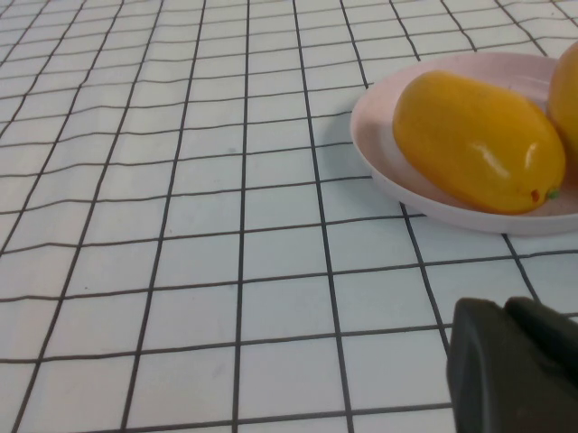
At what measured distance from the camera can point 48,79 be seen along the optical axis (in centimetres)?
51.3

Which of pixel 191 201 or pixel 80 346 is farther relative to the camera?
pixel 191 201

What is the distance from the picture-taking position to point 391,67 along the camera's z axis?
45.1 cm

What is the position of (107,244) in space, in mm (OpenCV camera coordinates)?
(-107, 13, 330)

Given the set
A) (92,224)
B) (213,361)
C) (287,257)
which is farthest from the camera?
(92,224)

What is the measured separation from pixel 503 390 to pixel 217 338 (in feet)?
0.673

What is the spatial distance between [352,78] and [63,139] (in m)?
0.234

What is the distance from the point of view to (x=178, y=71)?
0.494m

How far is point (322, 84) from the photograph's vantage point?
444 millimetres

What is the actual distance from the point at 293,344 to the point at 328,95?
23.4cm

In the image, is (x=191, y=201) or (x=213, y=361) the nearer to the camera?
(x=213, y=361)

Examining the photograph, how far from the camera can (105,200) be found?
363 mm

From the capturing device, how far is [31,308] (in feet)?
0.982

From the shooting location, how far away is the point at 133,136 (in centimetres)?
41.9

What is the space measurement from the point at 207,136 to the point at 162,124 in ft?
0.147

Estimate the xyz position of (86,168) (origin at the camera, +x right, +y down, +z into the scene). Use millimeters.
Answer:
(-143, -40, 394)

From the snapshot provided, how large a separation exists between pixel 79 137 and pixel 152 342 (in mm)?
221

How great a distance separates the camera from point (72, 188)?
0.378 metres

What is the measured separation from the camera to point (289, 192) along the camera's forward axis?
1.136 feet

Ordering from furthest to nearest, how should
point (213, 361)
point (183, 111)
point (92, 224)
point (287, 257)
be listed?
point (183, 111)
point (92, 224)
point (287, 257)
point (213, 361)

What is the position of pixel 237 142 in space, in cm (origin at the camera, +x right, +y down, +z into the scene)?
(-3.4, -5.9, 39.5)

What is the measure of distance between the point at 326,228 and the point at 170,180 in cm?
12.0
